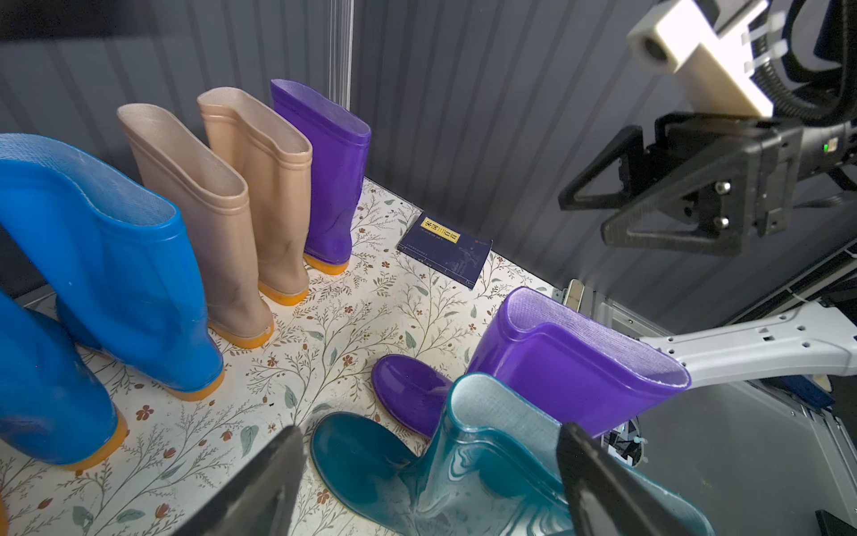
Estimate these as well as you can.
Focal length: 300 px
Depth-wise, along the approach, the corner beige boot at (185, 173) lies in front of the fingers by 20.3 centimeters.
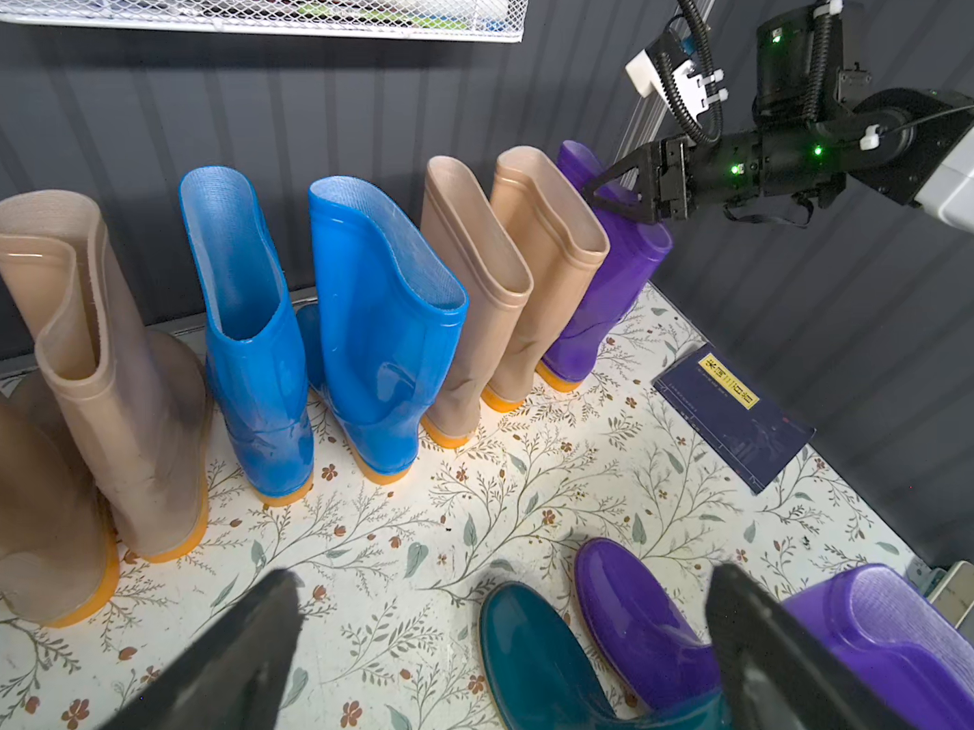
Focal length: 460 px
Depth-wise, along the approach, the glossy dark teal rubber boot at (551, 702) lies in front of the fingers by 13.0 centimeters.
